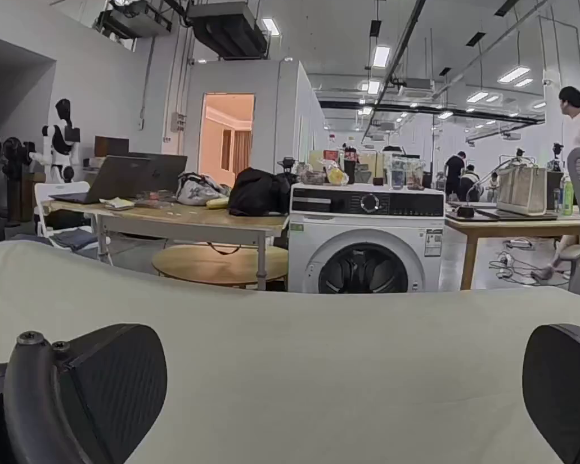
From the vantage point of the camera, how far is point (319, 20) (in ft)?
21.890

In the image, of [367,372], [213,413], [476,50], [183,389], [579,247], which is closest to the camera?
[213,413]

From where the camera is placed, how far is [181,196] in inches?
51.98

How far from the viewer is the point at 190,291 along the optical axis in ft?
2.827

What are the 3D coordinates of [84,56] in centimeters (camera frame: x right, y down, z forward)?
(-352.2, -260.0, 405.0)

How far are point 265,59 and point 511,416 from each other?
6.822 meters

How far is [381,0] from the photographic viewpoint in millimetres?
5697

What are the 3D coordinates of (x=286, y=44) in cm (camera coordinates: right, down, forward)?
(-22.0, -468.7, 713.0)

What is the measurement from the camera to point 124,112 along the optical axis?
521.2 centimetres

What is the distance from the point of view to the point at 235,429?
370 mm

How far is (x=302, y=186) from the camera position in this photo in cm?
120.1

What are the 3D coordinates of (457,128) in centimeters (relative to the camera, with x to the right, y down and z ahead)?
(407.8, -246.0, 678.7)

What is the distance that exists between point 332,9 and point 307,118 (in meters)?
2.799

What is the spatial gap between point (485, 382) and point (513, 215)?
94.8 cm

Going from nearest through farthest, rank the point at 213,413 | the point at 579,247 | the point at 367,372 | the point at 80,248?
the point at 213,413 < the point at 367,372 < the point at 579,247 < the point at 80,248

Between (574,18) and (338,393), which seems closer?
(338,393)

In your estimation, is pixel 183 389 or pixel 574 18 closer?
pixel 183 389

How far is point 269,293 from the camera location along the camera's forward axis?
35.06 inches

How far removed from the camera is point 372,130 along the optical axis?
23.530 feet

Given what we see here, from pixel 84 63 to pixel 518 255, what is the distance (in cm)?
688.5

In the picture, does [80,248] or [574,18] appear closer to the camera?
[80,248]

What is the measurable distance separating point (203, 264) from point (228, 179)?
5443 mm

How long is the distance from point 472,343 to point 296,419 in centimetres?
38.2
